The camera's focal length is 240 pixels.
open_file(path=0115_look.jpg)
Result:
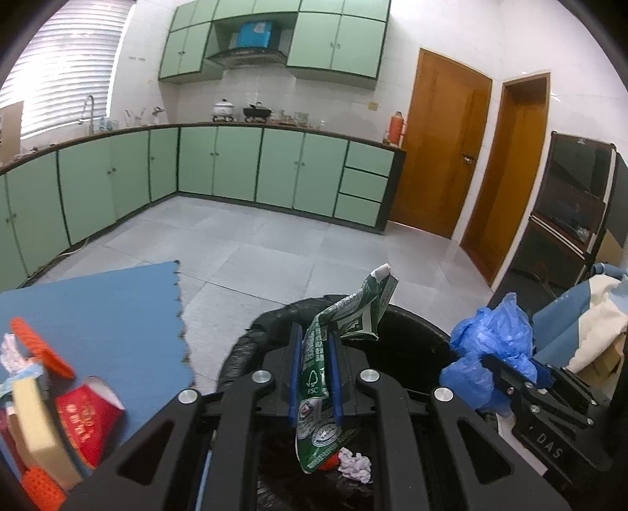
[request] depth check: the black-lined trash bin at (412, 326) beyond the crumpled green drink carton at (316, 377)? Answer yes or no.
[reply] yes
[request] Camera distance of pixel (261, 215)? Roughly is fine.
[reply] 6 ft
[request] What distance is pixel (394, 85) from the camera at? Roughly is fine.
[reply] 6 ft
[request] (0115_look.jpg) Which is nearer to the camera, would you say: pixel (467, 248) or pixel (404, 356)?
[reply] pixel (404, 356)
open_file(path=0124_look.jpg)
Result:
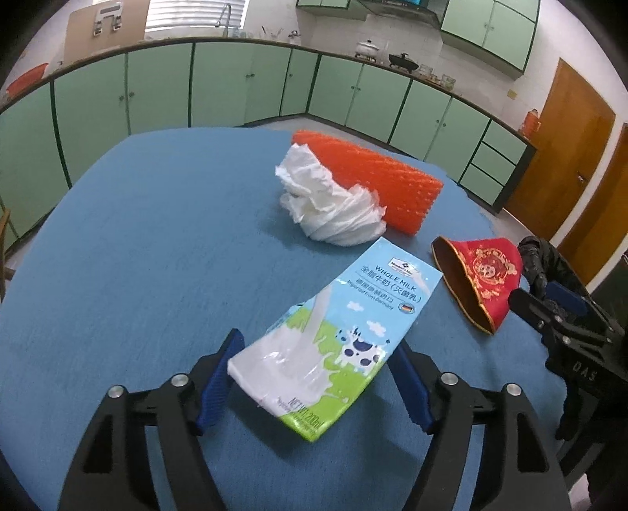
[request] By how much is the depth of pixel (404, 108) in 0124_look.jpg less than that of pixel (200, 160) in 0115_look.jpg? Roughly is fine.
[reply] 1 ft
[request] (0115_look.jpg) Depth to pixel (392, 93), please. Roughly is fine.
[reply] 6 ft
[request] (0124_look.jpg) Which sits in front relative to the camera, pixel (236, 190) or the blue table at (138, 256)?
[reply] the blue table at (138, 256)
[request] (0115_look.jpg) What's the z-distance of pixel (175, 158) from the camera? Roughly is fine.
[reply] 6 ft
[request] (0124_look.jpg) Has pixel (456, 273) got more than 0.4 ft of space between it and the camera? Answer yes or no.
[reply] yes
